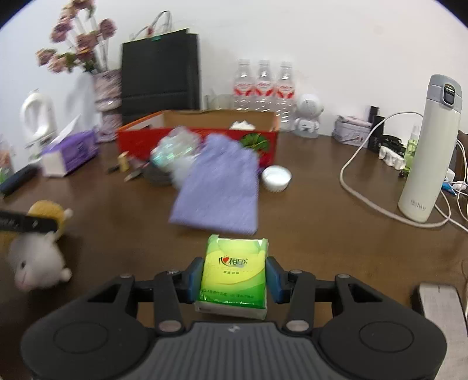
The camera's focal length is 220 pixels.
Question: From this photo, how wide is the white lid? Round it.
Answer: 4 centimeters

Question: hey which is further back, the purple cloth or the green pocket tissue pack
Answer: The purple cloth

